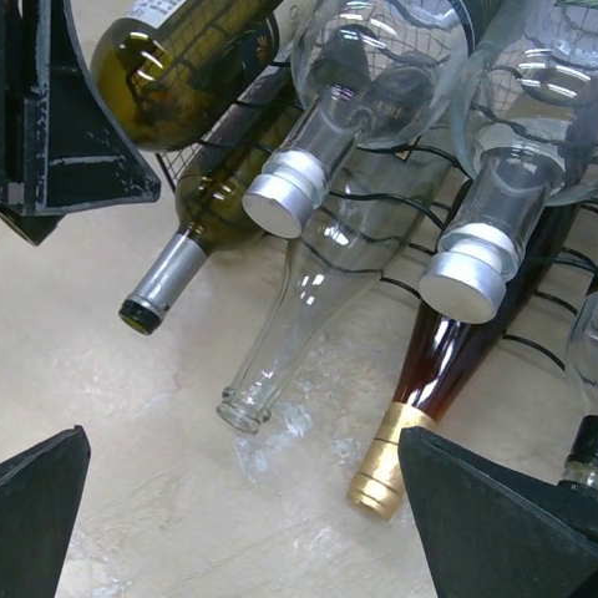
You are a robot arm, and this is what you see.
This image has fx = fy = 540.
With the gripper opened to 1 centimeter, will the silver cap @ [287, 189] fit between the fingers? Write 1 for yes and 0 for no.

0

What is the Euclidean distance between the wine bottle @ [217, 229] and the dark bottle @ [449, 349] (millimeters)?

171 millimeters

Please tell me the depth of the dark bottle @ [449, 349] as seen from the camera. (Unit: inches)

12 inches

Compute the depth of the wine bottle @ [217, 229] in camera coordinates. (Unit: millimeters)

377 millimeters

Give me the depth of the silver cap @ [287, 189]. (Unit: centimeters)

25 centimeters

